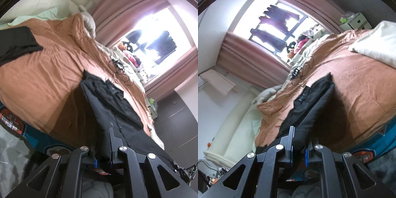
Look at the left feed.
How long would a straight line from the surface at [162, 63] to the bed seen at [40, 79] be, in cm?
247.2 cm
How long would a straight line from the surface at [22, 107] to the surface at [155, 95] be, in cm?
233.7 cm
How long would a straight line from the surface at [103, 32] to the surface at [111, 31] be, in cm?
14.3 cm
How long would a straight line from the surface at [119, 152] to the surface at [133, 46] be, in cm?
277.8 cm
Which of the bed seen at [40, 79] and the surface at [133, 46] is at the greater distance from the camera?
I think the surface at [133, 46].
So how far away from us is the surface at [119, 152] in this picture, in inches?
I'd estimate 2.8 in.
